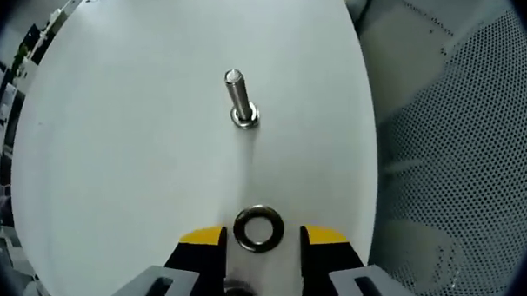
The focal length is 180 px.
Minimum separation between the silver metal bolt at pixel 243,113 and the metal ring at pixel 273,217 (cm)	6
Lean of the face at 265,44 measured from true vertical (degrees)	90
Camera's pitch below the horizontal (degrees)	78
